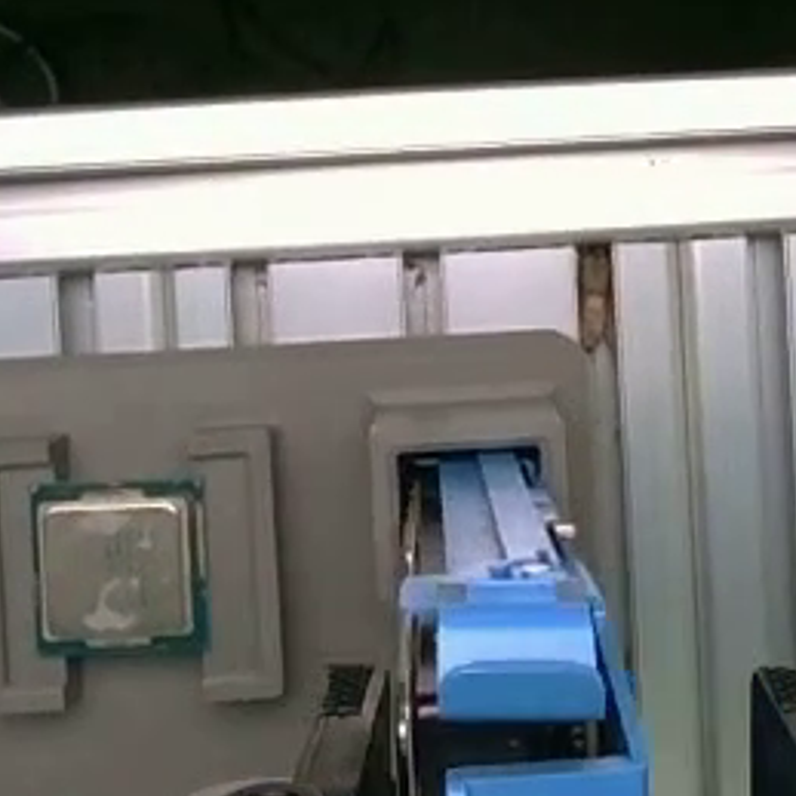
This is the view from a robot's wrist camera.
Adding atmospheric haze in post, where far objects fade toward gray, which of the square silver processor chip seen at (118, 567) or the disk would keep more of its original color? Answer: the disk
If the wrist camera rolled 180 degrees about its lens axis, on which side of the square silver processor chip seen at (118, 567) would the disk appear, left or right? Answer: left
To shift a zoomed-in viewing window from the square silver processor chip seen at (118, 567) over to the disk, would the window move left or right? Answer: right
